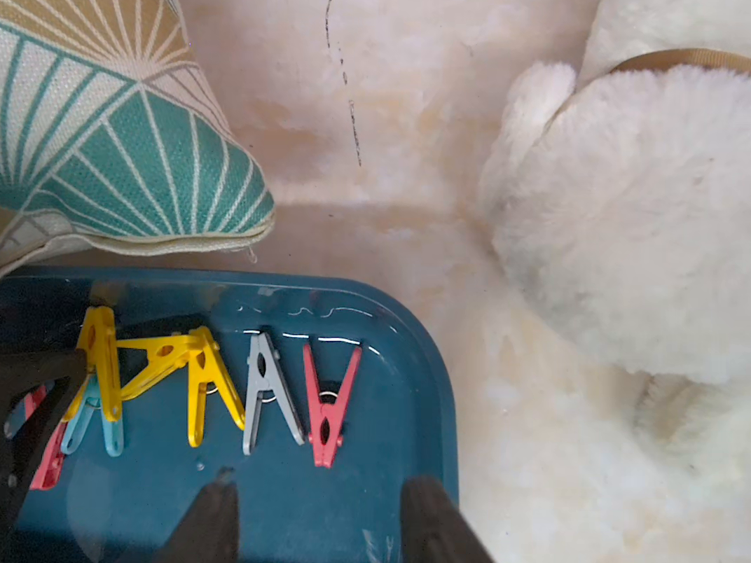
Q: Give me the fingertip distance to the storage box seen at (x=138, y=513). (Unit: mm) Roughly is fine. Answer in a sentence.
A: The straight-line distance between the gripper tips and the storage box seen at (x=138, y=513) is 192 mm.
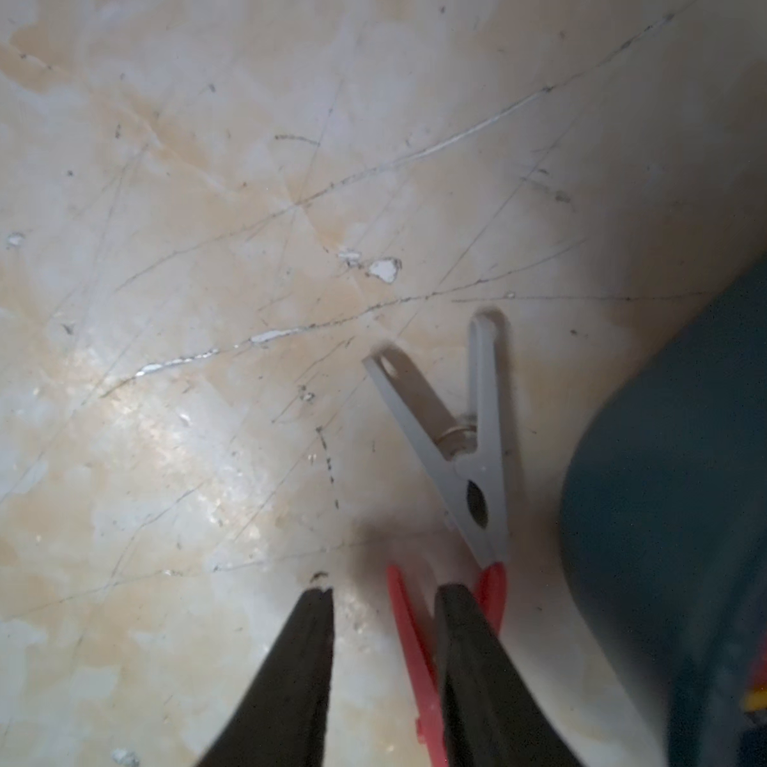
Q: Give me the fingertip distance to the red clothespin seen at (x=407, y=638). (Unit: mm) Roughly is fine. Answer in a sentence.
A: The straight-line distance between the gripper tips and the red clothespin seen at (x=407, y=638) is 17 mm.
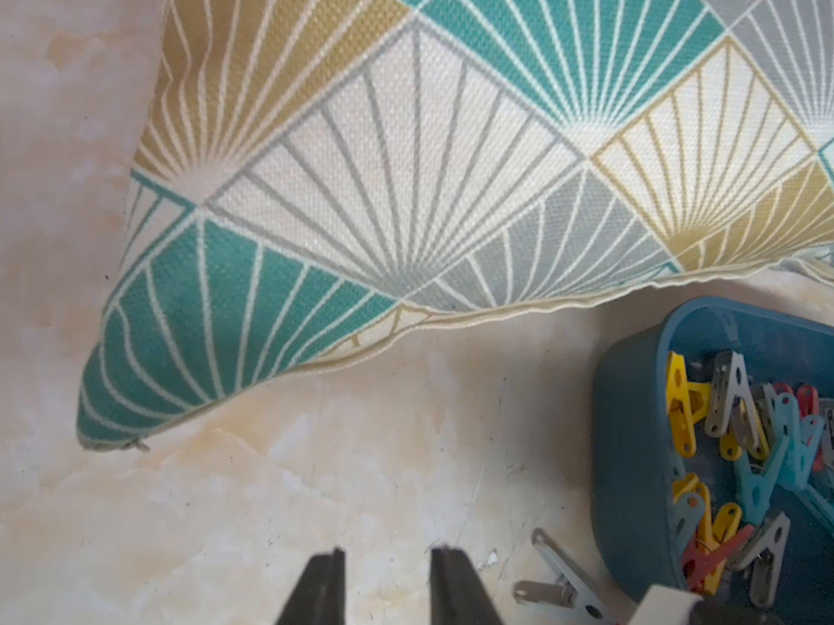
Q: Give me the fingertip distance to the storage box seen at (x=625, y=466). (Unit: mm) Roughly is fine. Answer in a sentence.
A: The straight-line distance between the gripper tips and the storage box seen at (x=625, y=466) is 201 mm.
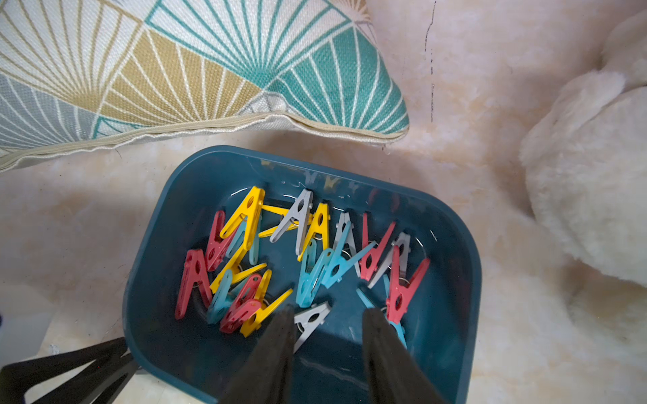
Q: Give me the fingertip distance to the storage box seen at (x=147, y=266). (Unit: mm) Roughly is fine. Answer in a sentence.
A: The straight-line distance between the gripper tips and the storage box seen at (x=147, y=266) is 172 mm.
